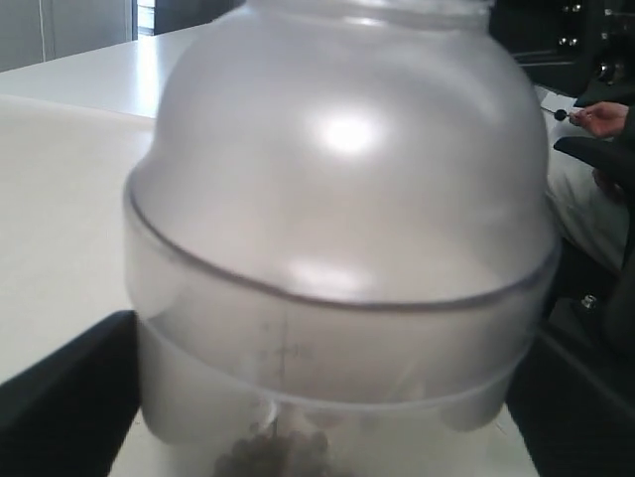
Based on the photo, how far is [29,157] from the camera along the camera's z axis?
0.495m

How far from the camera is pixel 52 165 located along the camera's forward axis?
485 mm

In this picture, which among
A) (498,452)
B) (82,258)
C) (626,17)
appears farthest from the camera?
(82,258)

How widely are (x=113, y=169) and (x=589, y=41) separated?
439 mm

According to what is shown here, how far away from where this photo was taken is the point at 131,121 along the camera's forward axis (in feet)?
2.128

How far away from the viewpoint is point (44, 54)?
1.407m

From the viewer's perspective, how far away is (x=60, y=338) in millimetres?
274

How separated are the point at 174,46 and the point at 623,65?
122.5 cm

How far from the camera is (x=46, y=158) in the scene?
0.499 m

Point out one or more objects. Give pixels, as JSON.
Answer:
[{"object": "bottle", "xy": [337, 229]}]

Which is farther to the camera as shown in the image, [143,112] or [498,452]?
[143,112]

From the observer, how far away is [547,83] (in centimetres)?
19.8

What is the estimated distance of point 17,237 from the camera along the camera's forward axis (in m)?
0.360

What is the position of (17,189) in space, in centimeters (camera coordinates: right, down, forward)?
(-25.9, -2.3, 42.9)

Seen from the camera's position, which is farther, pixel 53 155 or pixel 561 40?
pixel 53 155

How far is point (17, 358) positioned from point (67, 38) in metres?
1.513

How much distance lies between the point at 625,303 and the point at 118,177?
1.413ft

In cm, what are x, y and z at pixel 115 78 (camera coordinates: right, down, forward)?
(-34.7, -23.9, 85.4)
